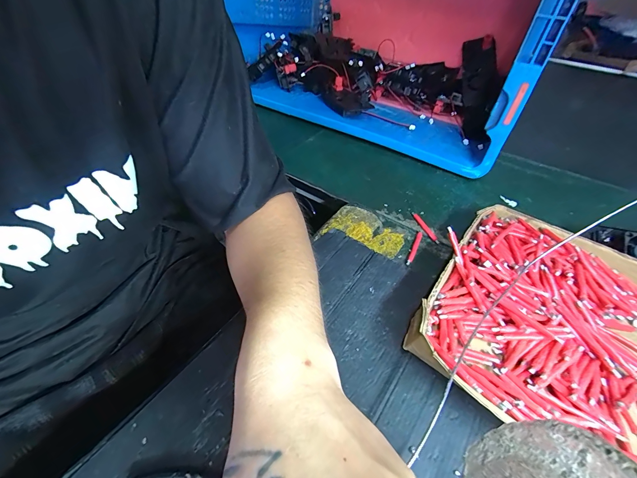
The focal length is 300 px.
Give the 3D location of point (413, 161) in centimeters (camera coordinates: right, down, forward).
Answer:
(15.5, -12.7, 49.1)

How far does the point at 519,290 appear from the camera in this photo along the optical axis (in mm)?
274

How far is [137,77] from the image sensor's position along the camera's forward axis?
7.20 inches

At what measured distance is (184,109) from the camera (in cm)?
21.2

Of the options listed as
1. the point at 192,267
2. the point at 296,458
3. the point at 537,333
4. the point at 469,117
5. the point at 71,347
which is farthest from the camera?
the point at 469,117

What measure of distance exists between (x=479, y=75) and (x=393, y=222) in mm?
414

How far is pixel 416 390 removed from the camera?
24.4 cm

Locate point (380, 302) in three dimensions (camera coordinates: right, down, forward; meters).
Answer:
(0.062, 0.063, 0.299)

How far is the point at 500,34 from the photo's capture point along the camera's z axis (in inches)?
21.97

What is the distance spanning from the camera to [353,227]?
0.377 m

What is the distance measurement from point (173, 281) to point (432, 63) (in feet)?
2.200

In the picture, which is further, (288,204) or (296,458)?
(288,204)

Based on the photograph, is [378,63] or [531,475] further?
[378,63]

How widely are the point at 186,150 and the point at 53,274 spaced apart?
0.148 metres

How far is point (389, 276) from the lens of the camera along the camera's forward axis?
12.52 inches

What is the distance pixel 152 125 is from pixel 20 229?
11.0cm

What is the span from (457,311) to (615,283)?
0.596 feet

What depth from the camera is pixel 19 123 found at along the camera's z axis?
16.2 centimetres

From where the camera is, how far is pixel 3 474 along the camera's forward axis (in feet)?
0.822

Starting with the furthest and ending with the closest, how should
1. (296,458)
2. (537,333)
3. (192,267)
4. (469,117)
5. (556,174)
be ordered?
(469,117), (556,174), (192,267), (537,333), (296,458)

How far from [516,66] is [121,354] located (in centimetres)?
54.9

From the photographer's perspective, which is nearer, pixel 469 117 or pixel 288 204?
pixel 288 204

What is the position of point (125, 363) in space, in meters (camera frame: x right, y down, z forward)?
(-0.197, 0.127, 0.306)
